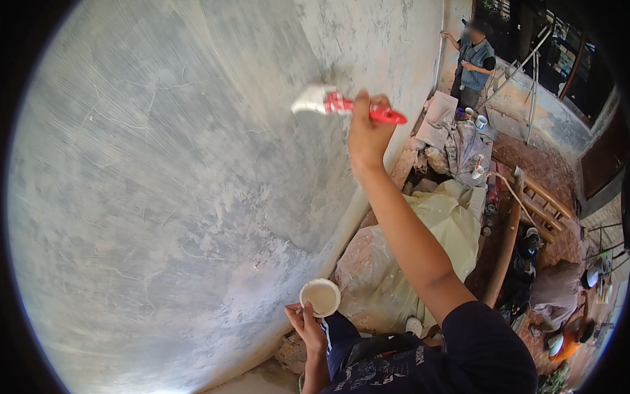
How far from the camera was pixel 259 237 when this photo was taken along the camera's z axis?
1.507 ft

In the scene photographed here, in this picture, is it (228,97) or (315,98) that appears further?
(315,98)

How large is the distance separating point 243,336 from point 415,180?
1624mm

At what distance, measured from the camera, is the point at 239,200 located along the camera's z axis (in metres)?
0.355

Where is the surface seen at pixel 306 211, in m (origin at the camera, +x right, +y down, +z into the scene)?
(-0.026, 0.042, 0.602)

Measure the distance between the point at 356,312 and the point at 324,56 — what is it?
146.2 cm

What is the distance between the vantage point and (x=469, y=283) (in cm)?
139.1

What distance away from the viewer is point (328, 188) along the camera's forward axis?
66.1 cm

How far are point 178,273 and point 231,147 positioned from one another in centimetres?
23.5

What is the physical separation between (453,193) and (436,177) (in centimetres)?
25.8

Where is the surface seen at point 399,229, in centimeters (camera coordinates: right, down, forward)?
(12.7, 4.9, 28.9)

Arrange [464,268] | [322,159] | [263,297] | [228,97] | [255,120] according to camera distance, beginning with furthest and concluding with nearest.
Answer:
[464,268], [263,297], [322,159], [255,120], [228,97]

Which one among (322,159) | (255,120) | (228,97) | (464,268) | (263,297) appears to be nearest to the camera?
(228,97)

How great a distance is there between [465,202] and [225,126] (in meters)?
1.671

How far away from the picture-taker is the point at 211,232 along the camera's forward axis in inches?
12.77

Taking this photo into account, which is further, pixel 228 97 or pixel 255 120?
pixel 255 120

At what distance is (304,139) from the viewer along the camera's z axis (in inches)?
17.31

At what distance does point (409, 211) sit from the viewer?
287 mm

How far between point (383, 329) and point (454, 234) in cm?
88.3

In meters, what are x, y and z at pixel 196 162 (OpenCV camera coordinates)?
(-0.164, -0.048, 0.247)

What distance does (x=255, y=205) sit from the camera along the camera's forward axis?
0.402 meters

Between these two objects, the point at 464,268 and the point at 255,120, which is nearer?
the point at 255,120

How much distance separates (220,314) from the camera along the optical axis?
1.439 feet
